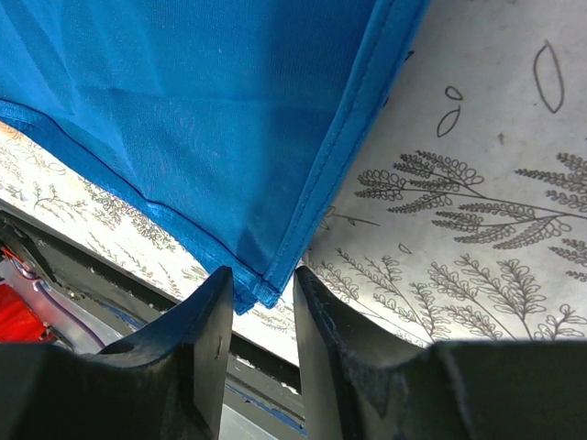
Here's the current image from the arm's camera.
> Estimate the camera's range to pixel (572, 46). (in millimeters) Roughly is fine. Number only.
70
> Estimate the true distance between the napkin @ (175, 111) and pixel (1, 329). (in millimeters) Roughly is fine. Number only.
848
> Work out how far pixel (502, 313) is from pixel (497, 189). (in millimeters) Roughly is fine. Number only.
44
